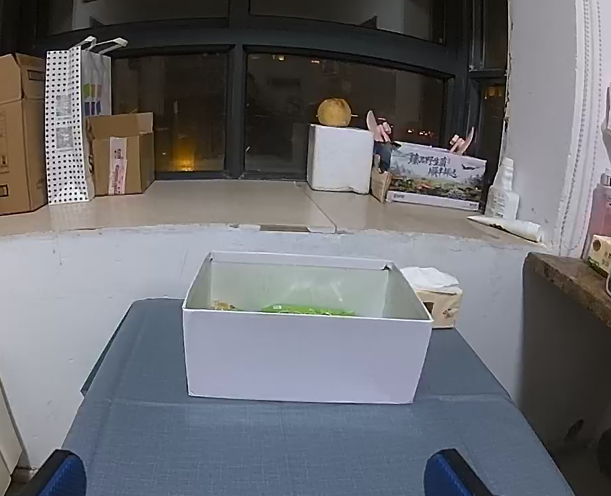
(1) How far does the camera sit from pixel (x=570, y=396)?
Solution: approximately 107.4 centimetres
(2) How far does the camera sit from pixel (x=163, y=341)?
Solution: approximately 58.0 centimetres
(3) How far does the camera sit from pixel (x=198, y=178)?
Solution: approximately 123.2 centimetres
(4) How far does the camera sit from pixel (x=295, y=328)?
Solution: approximately 44.3 centimetres
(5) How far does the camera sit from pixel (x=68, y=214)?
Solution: approximately 80.4 centimetres
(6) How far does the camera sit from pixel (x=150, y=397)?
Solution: approximately 45.3 centimetres
